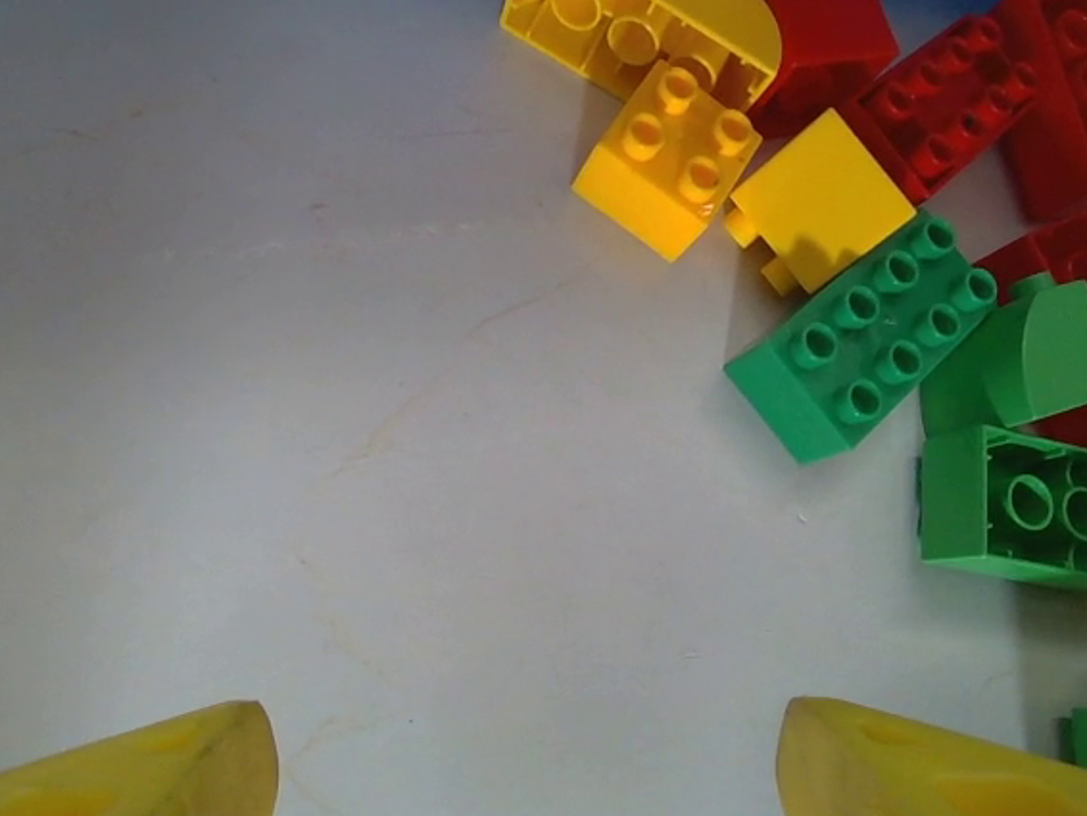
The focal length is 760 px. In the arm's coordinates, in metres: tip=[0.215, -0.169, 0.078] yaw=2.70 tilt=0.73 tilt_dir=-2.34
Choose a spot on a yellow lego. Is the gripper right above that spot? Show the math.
Yellow lego: at (822, 204)
Going straight down, the gripper lands at: (438, 701)
Gap right in the picture ≈ 0.084 m
Gap up in the picture ≈ 0.110 m
Picture right, in the arm's axes = (cos(yaw), sin(yaw)) = (cos(2.70), sin(2.70)) = (-0.904, 0.427)
Picture up, in the arm's axes = (-sin(yaw), cos(yaw)) = (-0.427, -0.904)
Move = gap right × picture right + gap up × picture up = 0.084 × (-0.904, 0.427) + 0.110 × (-0.427, -0.904) = (-0.123, -0.064) m
Goal = tip + move = (0.215, -0.169) + (-0.123, -0.064) = (0.092, -0.233) m
Length of the move = √((-0.123)² + (-0.064)²) = 0.139 m
Lined up (within 0.02 m)? 0.139 ≥ 0.02, so no
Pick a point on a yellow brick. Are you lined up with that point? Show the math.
Yellow brick: at (676, 150)
Going straight down, the gripper lands at: (438, 701)
Gap right in the picture ≈ 0.050 m
Gap up in the picture ≈ 0.120 m
Picture right, in the arm's axes = (cos(yaw), sin(yaw)) = (cos(2.70), sin(2.70)) = (-0.904, 0.427)
Picture up, in the arm's axes = (-sin(yaw), cos(yaw)) = (-0.427, -0.904)
Move = gap right × picture right + gap up × picture up = 0.050 × (-0.904, 0.427) + 0.120 × (-0.427, -0.904) = (-0.096, -0.087) m
Goal = tip + move = (0.215, -0.169) + (-0.096, -0.087) = (0.119, -0.256) m
Length of the move = √((-0.096)² + (-0.087)²) = 0.130 m
Lined up (within 0.02 m)? 0.130 ≥ 0.02, so no
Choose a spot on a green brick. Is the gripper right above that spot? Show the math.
Green brick: at (826, 377)
Going straight down, the gripper lands at: (438, 701)
Gap right in the picture ≈ 0.084 m
Gap up in the picture ≈ 0.068 m
Picture right, in the arm's axes = (cos(yaw), sin(yaw)) = (cos(2.70), sin(2.70)) = (-0.904, 0.427)
Picture up, in the arm's axes = (-sin(yaw), cos(yaw)) = (-0.427, -0.904)
Move = gap right × picture right + gap up × picture up = 0.084 × (-0.904, 0.427) + 0.068 × (-0.427, -0.904) = (-0.105, -0.026) m
Goal = tip + move = (0.215, -0.169) + (-0.105, -0.026) = (0.110, -0.195) m
Length of the move = √((-0.105)² + (-0.026)²) = 0.108 m
Lined up (within 0.02 m)? 0.108 ≥ 0.02, so no
